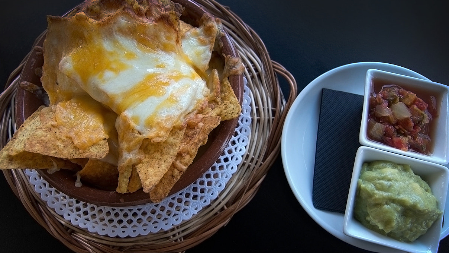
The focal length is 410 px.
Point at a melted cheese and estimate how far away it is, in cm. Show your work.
Position in the image: (127, 74)
Edge pixels: (41, 79), (208, 70)
Size in pixels = sqrt((208 - 41)**2 + (79 - 70)**2) = 167 px
Physical size ~ 12.0 cm
Distance from the camera = focal length * physical size / size in pixels = 410 * 12.0 / 167 = 29.5 cm
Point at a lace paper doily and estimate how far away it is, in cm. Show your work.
Position in the image: (151, 209)
Edge pixels: (71, 222), (242, 158)
Size in pixels = sqrt((242 - 71)**2 + (222 - 158)**2) = 183 px
Physical size ~ 16.5 cm
Distance from the camera = focal length * physical size / size in pixels = 410 * 16.5 / 183 = 37.0 cm
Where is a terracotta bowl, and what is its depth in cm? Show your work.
Position in the image: (139, 196)
Edge pixels: (39, 171), (241, 99)
Size in pixels = sqrt((241 - 39)**2 + (171 - 99)**2) = 214 px
Physical size ~ 16.6 cm
Distance from the camera = focal length * physical size / size in pixels = 410 * 16.6 / 214 = 31.8 cm
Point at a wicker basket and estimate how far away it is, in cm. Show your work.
Position in the image: (210, 214)
Edge pixels: (48, 230), (293, 78)
Size in pixels = sqrt((293 - 48)**2 + (230 - 78)**2) = 288 px
Physical size ~ 27.4 cm
Distance from the camera = focal length * physical size / size in pixels = 410 * 27.4 / 288 = 39.0 cm
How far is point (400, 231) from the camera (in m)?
0.352
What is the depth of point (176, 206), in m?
0.372
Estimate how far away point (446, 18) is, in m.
0.486
